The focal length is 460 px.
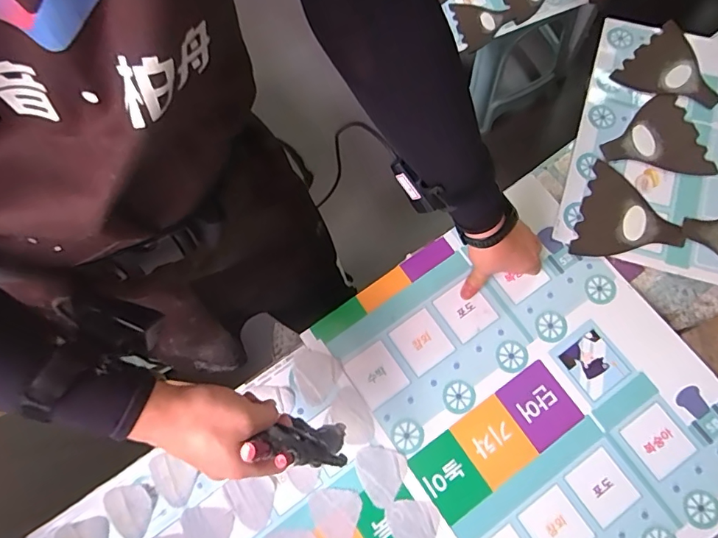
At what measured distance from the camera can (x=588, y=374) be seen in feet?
1.797

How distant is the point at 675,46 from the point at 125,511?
0.995 metres

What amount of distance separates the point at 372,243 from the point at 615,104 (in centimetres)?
75.9

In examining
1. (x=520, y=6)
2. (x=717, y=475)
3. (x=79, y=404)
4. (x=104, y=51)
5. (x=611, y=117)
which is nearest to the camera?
(x=104, y=51)

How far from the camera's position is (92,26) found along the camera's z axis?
242 mm

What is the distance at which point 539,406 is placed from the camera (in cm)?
54.4

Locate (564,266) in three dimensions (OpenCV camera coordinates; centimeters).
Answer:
(27.4, -0.4, 59.1)

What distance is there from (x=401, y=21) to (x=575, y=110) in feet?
4.376

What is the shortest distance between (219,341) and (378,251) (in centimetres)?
76.7

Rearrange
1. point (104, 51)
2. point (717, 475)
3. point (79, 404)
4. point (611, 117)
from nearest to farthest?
point (104, 51)
point (79, 404)
point (717, 475)
point (611, 117)

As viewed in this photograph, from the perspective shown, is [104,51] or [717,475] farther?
[717,475]

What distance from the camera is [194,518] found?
0.549m

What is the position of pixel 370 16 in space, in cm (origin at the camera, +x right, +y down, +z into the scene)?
(0.9, -16.8, 30.7)

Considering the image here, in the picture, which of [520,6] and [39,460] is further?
[520,6]

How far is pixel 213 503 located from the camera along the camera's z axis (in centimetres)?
55.1

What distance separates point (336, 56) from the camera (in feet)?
1.161

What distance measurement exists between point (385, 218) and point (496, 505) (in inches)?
35.09

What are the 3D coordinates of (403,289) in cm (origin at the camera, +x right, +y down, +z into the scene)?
(6.1, 2.7, 60.5)

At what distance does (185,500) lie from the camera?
55.7cm

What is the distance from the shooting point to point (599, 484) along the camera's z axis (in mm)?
512

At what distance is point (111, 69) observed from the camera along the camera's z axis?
25.7cm

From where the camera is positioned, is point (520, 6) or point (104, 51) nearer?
point (104, 51)

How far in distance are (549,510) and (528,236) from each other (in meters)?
0.315
